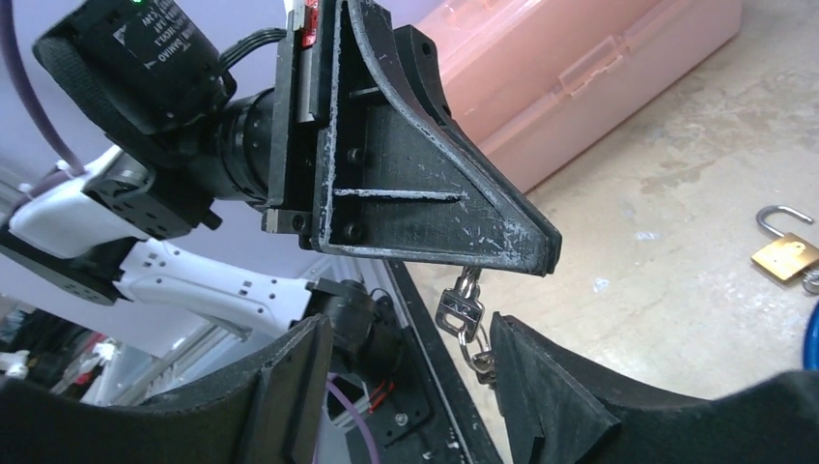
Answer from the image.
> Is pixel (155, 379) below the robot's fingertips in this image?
yes
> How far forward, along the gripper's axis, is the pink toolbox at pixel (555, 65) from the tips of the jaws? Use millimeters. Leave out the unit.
367
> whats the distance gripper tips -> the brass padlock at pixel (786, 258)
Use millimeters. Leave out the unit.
363
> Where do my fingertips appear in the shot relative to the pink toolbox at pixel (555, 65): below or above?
below
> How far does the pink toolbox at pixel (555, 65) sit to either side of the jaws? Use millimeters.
154 to the right
